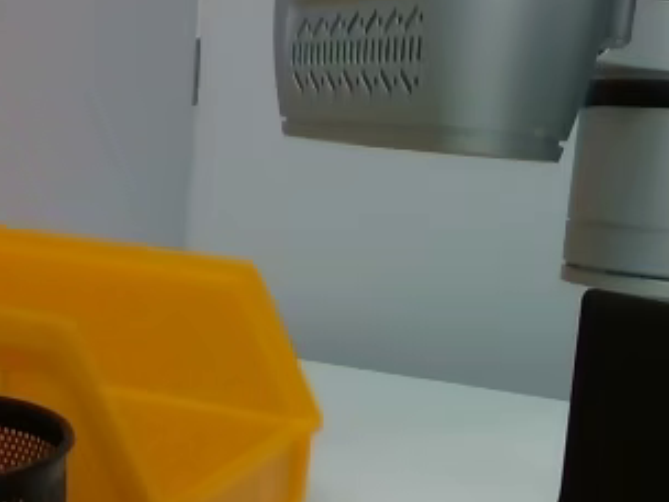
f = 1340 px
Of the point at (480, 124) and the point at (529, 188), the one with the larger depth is the point at (529, 188).
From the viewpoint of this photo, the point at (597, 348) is 29.7 centimeters away.
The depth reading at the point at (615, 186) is 28.6 centimeters.
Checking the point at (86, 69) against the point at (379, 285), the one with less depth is the point at (86, 69).
